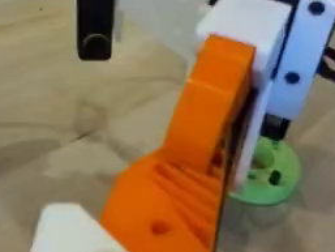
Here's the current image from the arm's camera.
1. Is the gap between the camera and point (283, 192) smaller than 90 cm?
yep
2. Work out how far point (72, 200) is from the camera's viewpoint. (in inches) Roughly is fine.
15 in or so.
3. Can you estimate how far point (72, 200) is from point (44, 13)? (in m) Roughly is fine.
Roughly 0.34 m.
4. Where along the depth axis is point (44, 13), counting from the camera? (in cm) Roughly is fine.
Looks like 63 cm.
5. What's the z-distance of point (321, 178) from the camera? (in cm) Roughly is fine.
Estimated at 45 cm.
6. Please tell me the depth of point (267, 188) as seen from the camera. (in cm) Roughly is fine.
About 40 cm.
